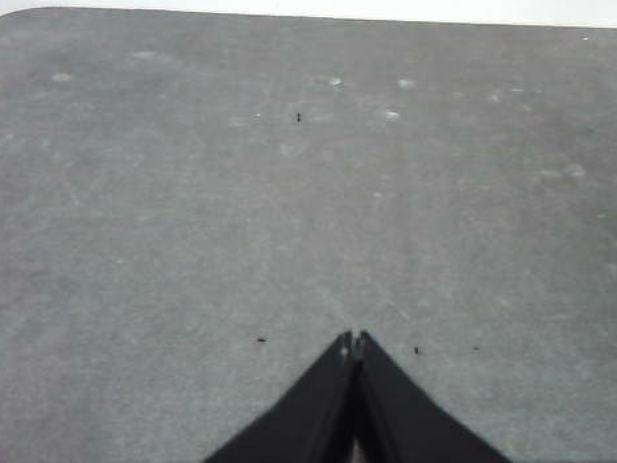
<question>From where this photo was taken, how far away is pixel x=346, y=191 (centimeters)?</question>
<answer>38.8 centimeters from the camera.</answer>
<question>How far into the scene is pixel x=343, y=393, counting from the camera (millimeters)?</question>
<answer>Looks like 107 millimeters.</answer>
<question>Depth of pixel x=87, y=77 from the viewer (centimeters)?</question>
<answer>I'd estimate 53.8 centimeters.</answer>
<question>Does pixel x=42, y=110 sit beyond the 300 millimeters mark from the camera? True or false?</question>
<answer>true</answer>
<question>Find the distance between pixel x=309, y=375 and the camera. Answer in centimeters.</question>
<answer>Roughly 10.7 centimeters from the viewpoint.</answer>
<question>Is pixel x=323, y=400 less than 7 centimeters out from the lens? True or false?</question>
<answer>false</answer>
